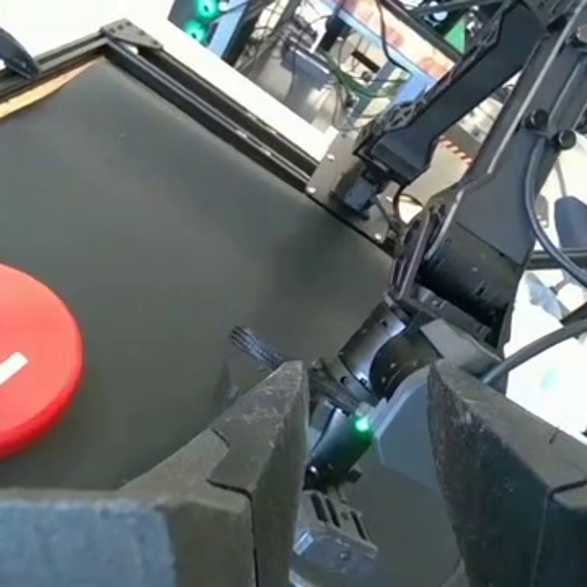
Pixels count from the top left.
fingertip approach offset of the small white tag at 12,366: 21.4 cm
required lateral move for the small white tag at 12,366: Left
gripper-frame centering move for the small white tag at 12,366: Left by 21.8 cm; down by 10.6 cm
